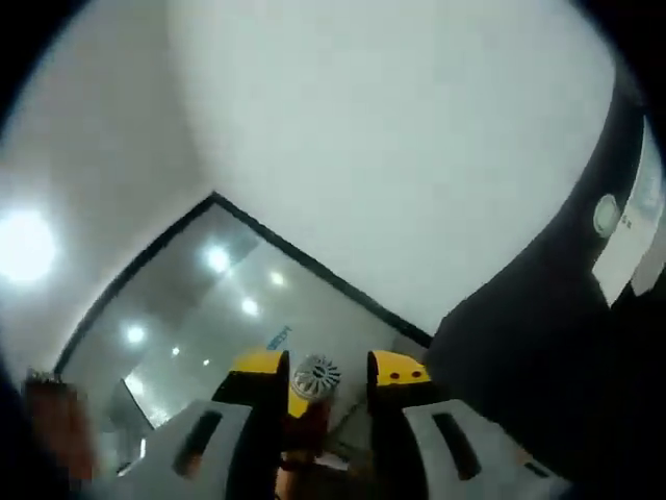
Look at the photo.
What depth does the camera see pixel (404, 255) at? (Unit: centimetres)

72.6 cm

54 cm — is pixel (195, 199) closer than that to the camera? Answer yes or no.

no

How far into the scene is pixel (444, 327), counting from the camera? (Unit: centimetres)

69.1 cm

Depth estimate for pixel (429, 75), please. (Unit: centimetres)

32.1 cm

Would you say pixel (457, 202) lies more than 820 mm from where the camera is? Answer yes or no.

no

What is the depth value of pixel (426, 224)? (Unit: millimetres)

590 mm

